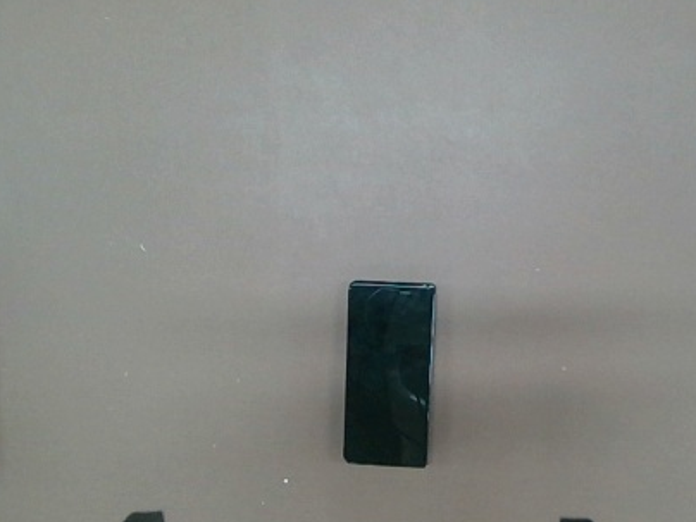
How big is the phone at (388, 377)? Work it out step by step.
Actual size: about 15.5 cm
Edge pixels: (386, 464), (392, 283)
Apparent size = sqrt((392 - 386)^2 + (464 - 283)^2) = 181 px
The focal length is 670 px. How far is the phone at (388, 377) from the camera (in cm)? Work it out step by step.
Distance from the camera = focal length * actual size / apparent size = 670 * 15.5 / 181 = 57.4 cm
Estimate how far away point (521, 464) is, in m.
0.58
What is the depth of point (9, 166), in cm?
55.2
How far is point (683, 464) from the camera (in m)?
0.57
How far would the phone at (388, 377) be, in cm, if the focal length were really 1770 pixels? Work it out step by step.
Distance from the camera = focal length * actual size / apparent size = 1770 * 15.5 / 181 = 151.6 cm
